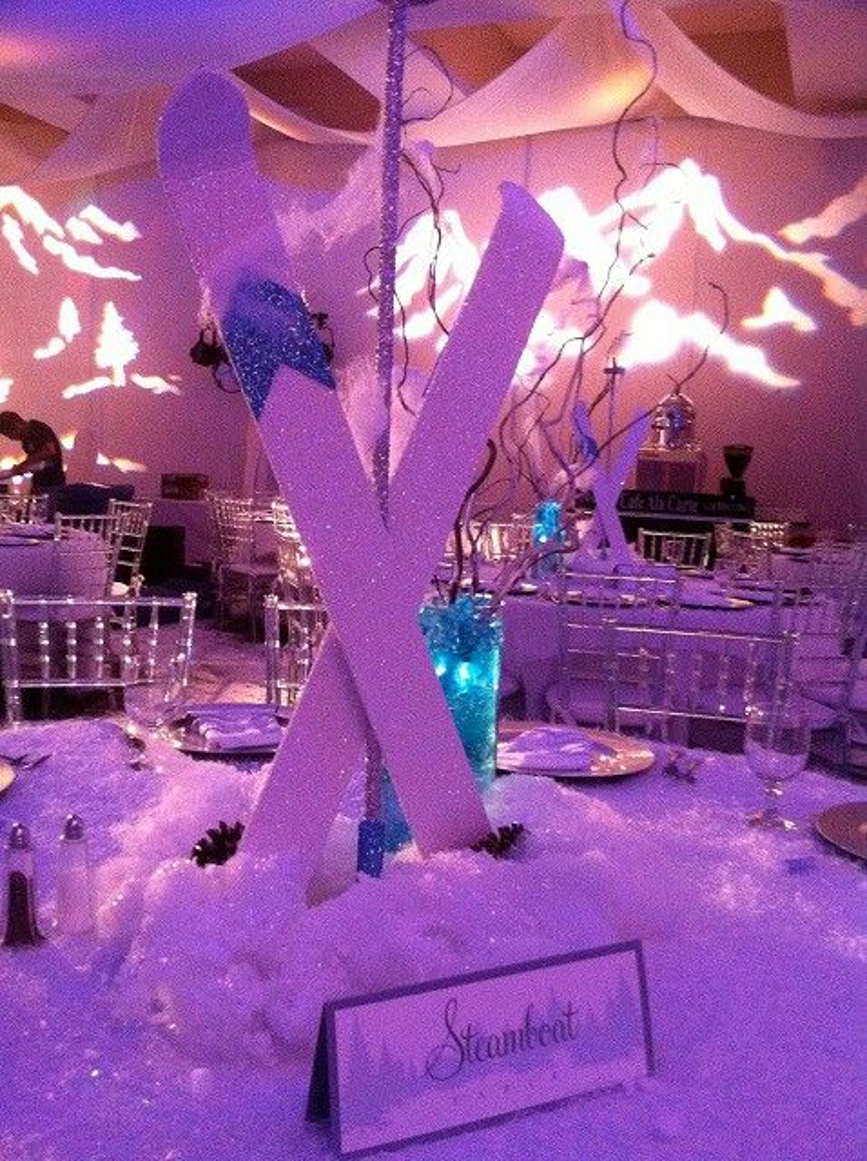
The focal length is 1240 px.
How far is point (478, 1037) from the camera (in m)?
0.75
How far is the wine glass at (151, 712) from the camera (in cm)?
146.5
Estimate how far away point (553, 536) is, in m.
3.32
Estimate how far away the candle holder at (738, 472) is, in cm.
791.4
